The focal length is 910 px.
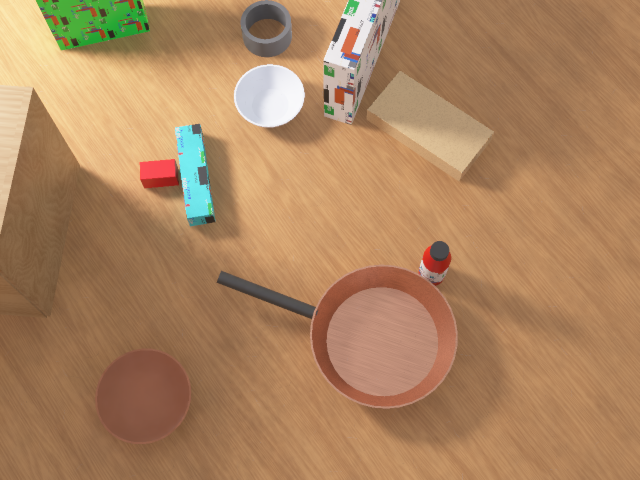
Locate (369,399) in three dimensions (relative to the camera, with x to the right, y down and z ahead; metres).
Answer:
(0.080, 0.256, 1.466)

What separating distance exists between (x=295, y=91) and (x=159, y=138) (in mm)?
262

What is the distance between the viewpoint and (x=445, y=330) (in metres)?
1.51

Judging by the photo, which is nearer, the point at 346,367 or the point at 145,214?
the point at 346,367

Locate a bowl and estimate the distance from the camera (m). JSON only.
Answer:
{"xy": [269, 95], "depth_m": 1.683}

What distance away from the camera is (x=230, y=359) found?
1.52 metres

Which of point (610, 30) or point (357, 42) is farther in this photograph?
point (610, 30)

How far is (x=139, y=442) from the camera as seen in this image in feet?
4.68

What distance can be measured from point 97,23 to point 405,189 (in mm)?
641

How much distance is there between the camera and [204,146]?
1.64 metres

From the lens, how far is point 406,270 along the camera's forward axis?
1.52 meters

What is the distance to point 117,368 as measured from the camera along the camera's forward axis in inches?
58.34

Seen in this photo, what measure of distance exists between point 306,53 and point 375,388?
64.5 centimetres

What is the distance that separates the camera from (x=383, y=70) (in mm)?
1704

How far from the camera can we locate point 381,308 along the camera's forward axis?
154.0cm

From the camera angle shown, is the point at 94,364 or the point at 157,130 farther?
the point at 157,130

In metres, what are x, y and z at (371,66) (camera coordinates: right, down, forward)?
(0.094, -0.317, 1.666)

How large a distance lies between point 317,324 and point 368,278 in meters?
0.12
